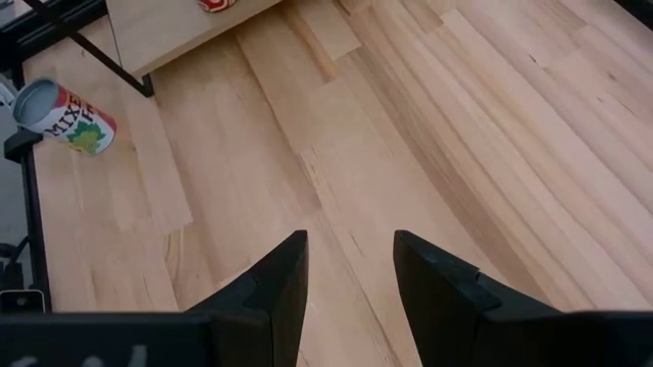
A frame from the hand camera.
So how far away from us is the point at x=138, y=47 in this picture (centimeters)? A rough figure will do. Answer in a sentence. The distance between the lens and the point at x=138, y=47 is 43 cm.
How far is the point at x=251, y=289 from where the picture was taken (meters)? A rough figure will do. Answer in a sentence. Looking through the camera, the point at x=251, y=289 is about 0.07 m away.
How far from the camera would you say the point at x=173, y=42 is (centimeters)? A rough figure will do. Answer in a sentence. From the lens, the point at x=173, y=42 is about 42 cm away.
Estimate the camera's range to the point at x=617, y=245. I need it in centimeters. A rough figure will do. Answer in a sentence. The range from the camera to the point at x=617, y=245 is 29 cm.
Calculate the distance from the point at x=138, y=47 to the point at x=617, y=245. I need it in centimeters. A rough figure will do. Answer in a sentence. The distance from the point at x=138, y=47 to the point at x=617, y=245 is 57 cm.
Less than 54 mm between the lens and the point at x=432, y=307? No.
